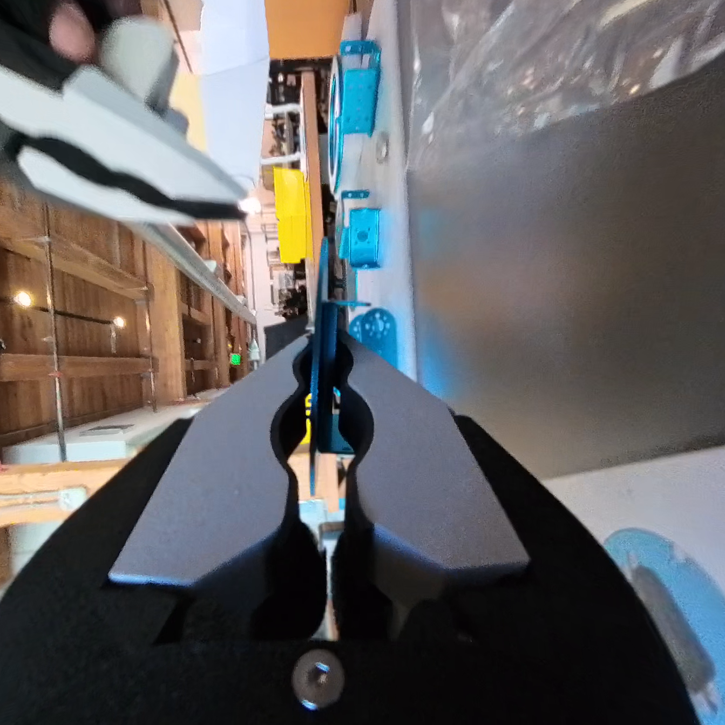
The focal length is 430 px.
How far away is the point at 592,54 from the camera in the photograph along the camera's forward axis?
0.109 meters

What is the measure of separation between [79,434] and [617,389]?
5041 millimetres

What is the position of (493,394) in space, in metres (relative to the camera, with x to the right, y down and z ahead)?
(0.050, 0.013, 0.172)

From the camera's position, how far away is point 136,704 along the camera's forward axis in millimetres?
44

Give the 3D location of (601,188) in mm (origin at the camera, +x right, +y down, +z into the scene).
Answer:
(57, -41, 111)

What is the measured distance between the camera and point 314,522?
145.86 inches

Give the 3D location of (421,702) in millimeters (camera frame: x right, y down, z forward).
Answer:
(6, 38, 47)

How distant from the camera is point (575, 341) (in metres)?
0.122

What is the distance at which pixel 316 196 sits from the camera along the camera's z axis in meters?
1.186

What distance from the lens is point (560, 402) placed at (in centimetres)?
13.0

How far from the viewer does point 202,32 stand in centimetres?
80.5

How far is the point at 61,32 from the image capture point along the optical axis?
0.143m

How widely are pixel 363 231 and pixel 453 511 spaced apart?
0.296m

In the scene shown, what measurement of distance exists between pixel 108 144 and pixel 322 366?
4.53 inches

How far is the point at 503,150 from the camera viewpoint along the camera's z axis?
155 millimetres
